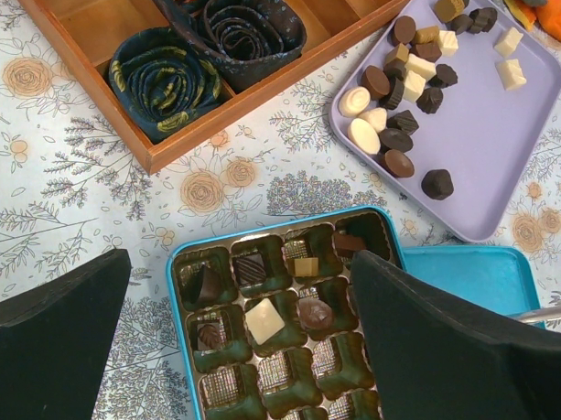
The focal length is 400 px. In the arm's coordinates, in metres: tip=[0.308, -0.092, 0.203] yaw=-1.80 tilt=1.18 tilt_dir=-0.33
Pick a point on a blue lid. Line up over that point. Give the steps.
Blue lid: pixel (480, 273)
Spot straight below the gripper: (191, 289)
Offset right in the picture ~ 0.300 m
Offset up in the picture ~ 0.027 m
Picture right, in the arm's axes = (cos(yaw), sin(yaw)) = (cos(-1.80), sin(-1.80)) = (-0.227, -0.974)
Picture up, in the arm's axes = (-sin(yaw), cos(yaw)) = (0.974, -0.227)
Move = offset right * picture right + offset up * picture up = 0.300 * (-0.227, -0.974) + 0.027 * (0.974, -0.227) = (-0.042, -0.298) m
New position = tip + move = (0.308, -0.092) + (-0.042, -0.298) = (0.266, -0.390) m
Distance to move = sqrt((-0.042)**2 + (-0.298)**2) = 0.301 m
Already lined up (within 0.02 m)? 0.301 >= 0.02, so no
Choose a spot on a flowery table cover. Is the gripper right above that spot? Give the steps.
Flowery table cover: pixel (5, 188)
Spot straight below the gripper: (191, 289)
Offset right in the picture ~ -0.147 m
Offset up in the picture ~ 0.078 m
Picture right, in the arm's axes = (cos(yaw), sin(yaw)) = (cos(-1.80), sin(-1.80)) = (-0.227, -0.974)
Picture up, in the arm's axes = (-sin(yaw), cos(yaw)) = (0.974, -0.227)
Move = offset right * picture right + offset up * picture up = -0.147 * (-0.227, -0.974) + 0.078 * (0.974, -0.227) = (0.109, 0.125) m
New position = tip + move = (0.308, -0.092) + (0.109, 0.125) = (0.417, 0.033) m
Distance to move = sqrt(0.109**2 + 0.125**2) = 0.166 m
Lined up (within 0.02 m)? 0.166 >= 0.02, so no
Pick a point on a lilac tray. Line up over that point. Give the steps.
Lilac tray: pixel (477, 138)
Spot straight below the gripper: (191, 289)
Offset right in the picture ~ 0.322 m
Offset up in the picture ~ 0.180 m
Picture right, in the arm's axes = (cos(yaw), sin(yaw)) = (cos(-1.80), sin(-1.80)) = (-0.227, -0.974)
Picture up, in the arm's axes = (-sin(yaw), cos(yaw)) = (0.974, -0.227)
Move = offset right * picture right + offset up * picture up = 0.322 * (-0.227, -0.974) + 0.180 * (0.974, -0.227) = (0.102, -0.354) m
New position = tip + move = (0.308, -0.092) + (0.102, -0.354) = (0.410, -0.446) m
Distance to move = sqrt(0.102**2 + (-0.354)**2) = 0.368 m
Already lined up (within 0.02 m)? 0.368 >= 0.02, so no
